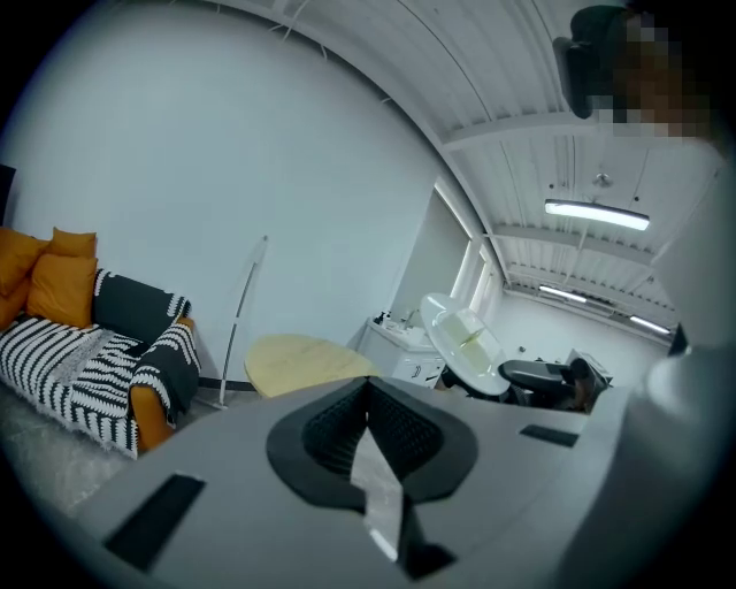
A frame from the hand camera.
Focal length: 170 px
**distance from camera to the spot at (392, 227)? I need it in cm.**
about 142.7 centimeters

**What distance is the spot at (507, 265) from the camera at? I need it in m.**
about 3.160 meters

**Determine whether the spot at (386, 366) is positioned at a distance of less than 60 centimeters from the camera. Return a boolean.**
false

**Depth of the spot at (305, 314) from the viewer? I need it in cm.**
about 119.2 centimeters

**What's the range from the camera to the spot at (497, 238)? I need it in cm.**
about 249.6 centimeters

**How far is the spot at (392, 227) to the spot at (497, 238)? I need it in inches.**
about 91.9 inches

